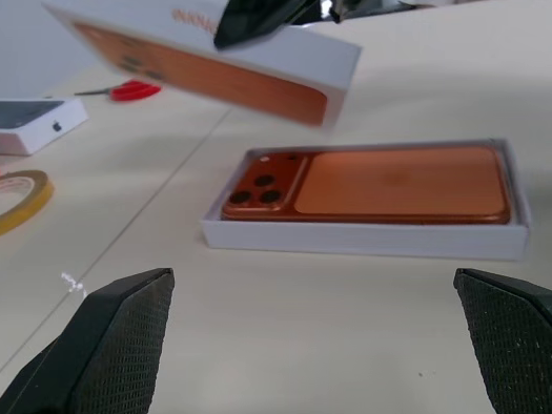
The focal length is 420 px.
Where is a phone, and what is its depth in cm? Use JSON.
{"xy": [308, 195], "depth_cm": 24.3}
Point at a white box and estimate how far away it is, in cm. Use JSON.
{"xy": [434, 241], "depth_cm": 21.2}
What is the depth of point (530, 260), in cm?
20.3
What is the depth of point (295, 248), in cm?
24.2
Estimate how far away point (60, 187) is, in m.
0.379
